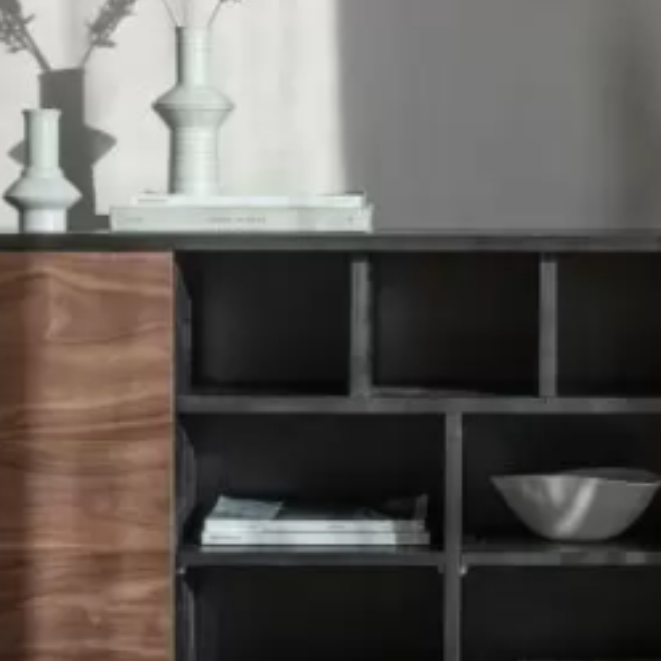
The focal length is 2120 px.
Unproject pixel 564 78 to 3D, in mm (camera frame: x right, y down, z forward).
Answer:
(333, -360, 3007)

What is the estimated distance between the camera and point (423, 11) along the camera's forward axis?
9.86 ft

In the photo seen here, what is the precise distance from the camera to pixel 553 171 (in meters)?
3.01

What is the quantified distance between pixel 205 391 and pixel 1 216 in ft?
1.56

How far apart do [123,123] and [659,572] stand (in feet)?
3.25

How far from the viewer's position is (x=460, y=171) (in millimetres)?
3019

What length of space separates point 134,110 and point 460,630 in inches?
34.2

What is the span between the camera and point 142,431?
2681mm

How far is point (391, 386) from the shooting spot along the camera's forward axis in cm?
294

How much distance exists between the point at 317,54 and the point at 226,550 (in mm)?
738

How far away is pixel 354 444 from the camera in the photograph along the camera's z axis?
118 inches

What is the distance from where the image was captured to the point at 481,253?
269cm

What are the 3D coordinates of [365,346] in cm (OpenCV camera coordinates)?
(4, 2, 269)

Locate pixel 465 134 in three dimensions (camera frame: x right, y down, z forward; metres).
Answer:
(0.19, -0.28, 3.02)

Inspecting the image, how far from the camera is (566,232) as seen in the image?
276 centimetres

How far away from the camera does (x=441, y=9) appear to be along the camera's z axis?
300cm

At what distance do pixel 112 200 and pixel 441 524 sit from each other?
0.69 m

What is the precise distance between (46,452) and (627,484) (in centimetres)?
74
